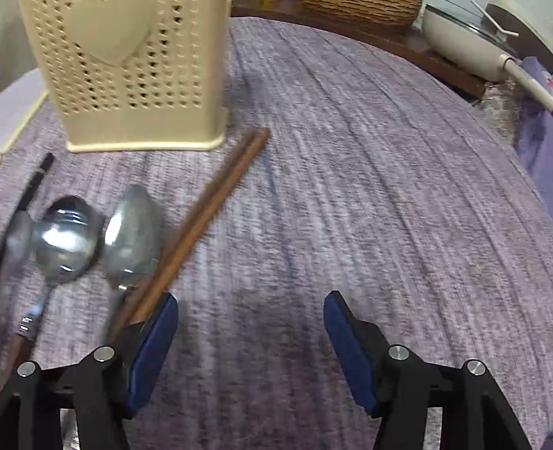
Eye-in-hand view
What is the depth value of pixel <463, 88>? Roughly is fine.

0.53 m

Please report the distance between the lens and pixel <4, 214>. Roughly is fine.

0.14 m

please estimate depth for pixel <448, 289>
Roughly is fine.

0.15 m

Are the camera and pixel <260, 198> separated by more than 0.35 m?

no

